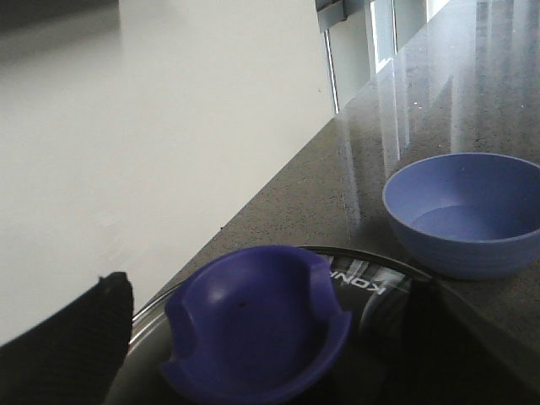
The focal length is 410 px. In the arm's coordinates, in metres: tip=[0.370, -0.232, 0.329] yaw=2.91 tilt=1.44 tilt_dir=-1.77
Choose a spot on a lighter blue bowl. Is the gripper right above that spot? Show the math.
Lighter blue bowl: pixel (464, 210)
Where the gripper would land: (284, 355)
Error right in the picture ~ 0.169 m
Error up in the picture ~ 0.285 m
Picture right, in the arm's axes = (cos(yaw), sin(yaw)) = (cos(2.91), sin(2.91)) = (-0.973, 0.230)
Picture up, in the arm's axes = (-sin(yaw), cos(yaw)) = (-0.230, -0.973)
Move = error right * picture right + error up * picture up = 0.169 * (-0.973, 0.230) + 0.285 * (-0.230, -0.973) = (-0.230, -0.238) m
Target = tip + move = (0.370, -0.232) + (-0.230, -0.238) = (0.140, -0.470) m
Distance to move = sqrt((-0.230)**2 + (-0.238)**2) = 0.331 m
Lined up (within 0.02 m)? 0.331 >= 0.02, so no
